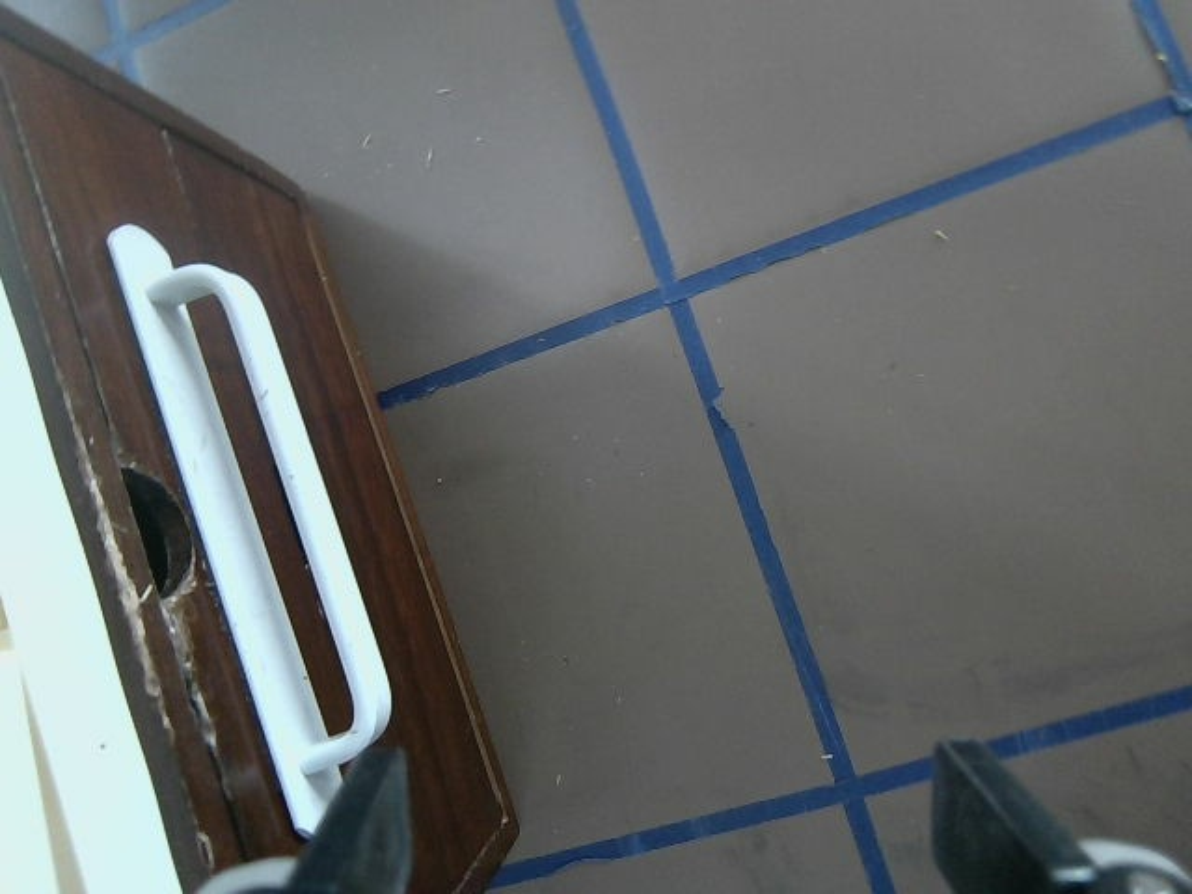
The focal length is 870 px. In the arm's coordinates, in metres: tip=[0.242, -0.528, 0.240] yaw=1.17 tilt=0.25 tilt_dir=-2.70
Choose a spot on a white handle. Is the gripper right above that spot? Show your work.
White handle: pixel (308, 755)
Spot straight below the gripper: (731, 603)
Gap right in the image ~ -0.122 m
Gap up in the image ~ -0.028 m
Image right, in the arm's axes = (cos(yaw), sin(yaw)) = (cos(1.17), sin(1.17)) = (0.390, 0.921)
Image up, in the arm's axes = (-sin(yaw), cos(yaw)) = (-0.921, 0.390)
Move = gap right * image right + gap up * image up = -0.122 * (0.390, 0.921) + (-0.028) * (-0.921, 0.390) = (-0.022, -0.123) m
New position = tip + move = (0.242, -0.528) + (-0.022, -0.123) = (0.220, -0.651) m
Length of the move = sqrt((-0.022)**2 + (-0.123)**2) = 0.125 m
Lined up (within 0.02 m)? 0.125 >= 0.02, so no
